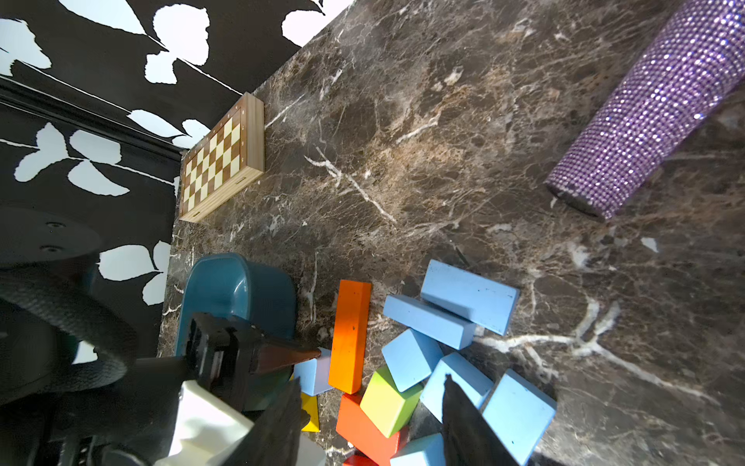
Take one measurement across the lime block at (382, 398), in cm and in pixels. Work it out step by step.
Physical size: about 3.7 cm
Endpoints: (365, 390), (411, 414)
Size in the image = sqrt((411 - 365)^2 + (414 - 390)^2) = 52 px
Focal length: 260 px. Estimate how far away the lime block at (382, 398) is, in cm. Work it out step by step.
Distance from the camera = focal length * physical size / size in the image = 260 * 3.7 / 52 = 18.5 cm
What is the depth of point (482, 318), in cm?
17.1
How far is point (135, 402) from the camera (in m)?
0.141
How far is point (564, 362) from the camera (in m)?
0.154
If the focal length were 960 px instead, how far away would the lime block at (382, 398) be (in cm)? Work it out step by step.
Distance from the camera = focal length * physical size / size in the image = 960 * 3.7 / 52 = 68.3 cm
